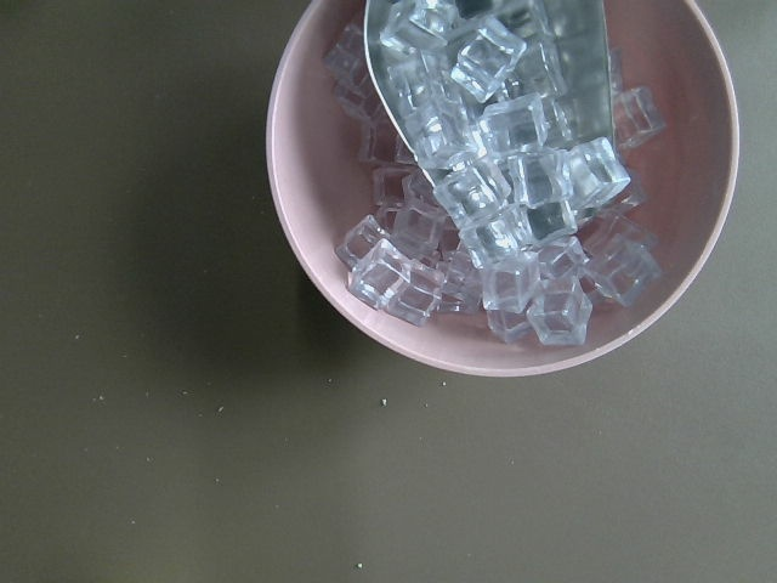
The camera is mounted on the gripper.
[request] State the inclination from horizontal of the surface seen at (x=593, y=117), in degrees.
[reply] 20 degrees
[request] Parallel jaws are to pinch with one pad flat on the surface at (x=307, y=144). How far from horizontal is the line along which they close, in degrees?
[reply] 16 degrees
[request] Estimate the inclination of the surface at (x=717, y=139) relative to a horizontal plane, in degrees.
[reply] 78 degrees
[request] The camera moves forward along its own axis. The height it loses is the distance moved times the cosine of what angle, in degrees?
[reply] 2 degrees
